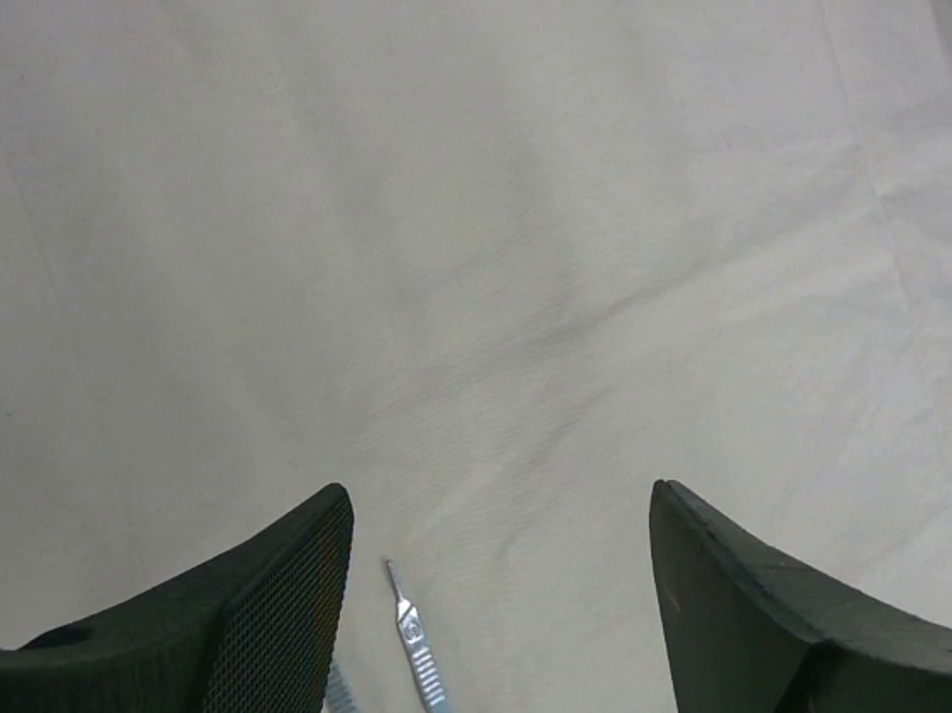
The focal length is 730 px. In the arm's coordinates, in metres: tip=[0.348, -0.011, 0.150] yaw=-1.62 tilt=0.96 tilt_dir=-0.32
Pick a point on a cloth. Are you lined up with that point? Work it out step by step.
Cloth: pixel (491, 261)
Going straight down, the gripper lands at: (375, 471)
Gap right in the image ≈ 0.044 m
Gap up in the image ≈ 0.082 m
Image right, in the arm's axes = (cos(yaw), sin(yaw)) = (cos(-1.62), sin(-1.62)) = (-0.049, -0.999)
Image up, in the arm's axes = (-sin(yaw), cos(yaw)) = (0.999, -0.049)
Move = gap right × image right + gap up × image up = 0.044 × (-0.049, -0.999) + 0.082 × (0.999, -0.049) = (0.080, -0.048) m
Target = tip + move = (0.348, -0.011) + (0.080, -0.048) = (0.428, -0.059) m
Length of the move = √(0.080² + (-0.048)²) = 0.093 m
Lined up (within 0.02 m)? 0.093 ≥ 0.02, so no
